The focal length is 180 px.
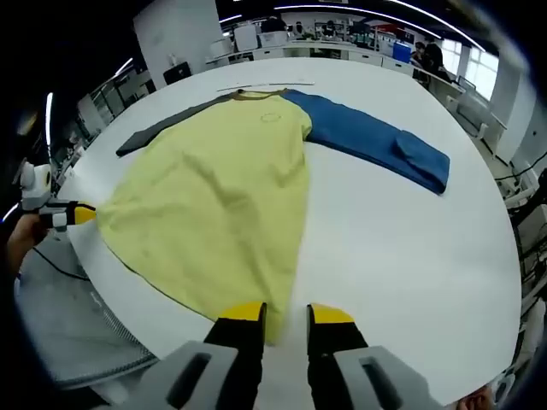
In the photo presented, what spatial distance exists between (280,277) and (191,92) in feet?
2.366

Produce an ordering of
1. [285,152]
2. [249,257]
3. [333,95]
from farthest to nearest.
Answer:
[333,95] > [285,152] > [249,257]

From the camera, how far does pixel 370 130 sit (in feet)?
0.748

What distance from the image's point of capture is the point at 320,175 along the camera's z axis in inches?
7.32

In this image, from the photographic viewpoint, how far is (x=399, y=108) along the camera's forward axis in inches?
11.11

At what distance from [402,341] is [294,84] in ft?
1.723

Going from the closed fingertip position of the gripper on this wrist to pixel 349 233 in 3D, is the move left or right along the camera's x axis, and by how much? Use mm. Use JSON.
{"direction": "right", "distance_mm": 47}

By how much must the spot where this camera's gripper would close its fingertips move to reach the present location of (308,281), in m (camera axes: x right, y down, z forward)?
(0.008, -0.009, 0.003)

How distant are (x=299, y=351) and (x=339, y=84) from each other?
533 millimetres

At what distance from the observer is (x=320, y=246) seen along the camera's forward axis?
0.477 feet

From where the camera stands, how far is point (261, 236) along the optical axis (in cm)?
14.9

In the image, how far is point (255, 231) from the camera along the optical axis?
0.152 m

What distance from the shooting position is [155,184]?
0.207 metres

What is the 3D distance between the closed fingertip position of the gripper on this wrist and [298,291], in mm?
2

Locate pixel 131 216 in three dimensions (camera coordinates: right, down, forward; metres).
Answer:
(-0.204, -0.005, 0.181)

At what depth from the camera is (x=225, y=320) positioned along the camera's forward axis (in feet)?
0.270

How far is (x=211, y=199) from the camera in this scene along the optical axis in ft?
0.588

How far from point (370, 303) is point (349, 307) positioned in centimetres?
1.8

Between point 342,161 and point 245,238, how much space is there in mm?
141

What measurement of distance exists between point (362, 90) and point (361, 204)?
384 mm

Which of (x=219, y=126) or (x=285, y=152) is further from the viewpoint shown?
(x=219, y=126)

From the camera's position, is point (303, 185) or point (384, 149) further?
point (384, 149)

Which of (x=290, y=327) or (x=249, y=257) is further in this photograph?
(x=249, y=257)

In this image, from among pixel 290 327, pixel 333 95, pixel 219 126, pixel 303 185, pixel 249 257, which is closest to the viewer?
pixel 290 327

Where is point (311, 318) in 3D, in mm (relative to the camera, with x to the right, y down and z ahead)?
(16, 54, 89)

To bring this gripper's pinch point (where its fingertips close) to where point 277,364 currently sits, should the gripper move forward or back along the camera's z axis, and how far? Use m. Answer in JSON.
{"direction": "back", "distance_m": 0.027}

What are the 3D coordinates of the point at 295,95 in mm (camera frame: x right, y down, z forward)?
(27, -258, 305)
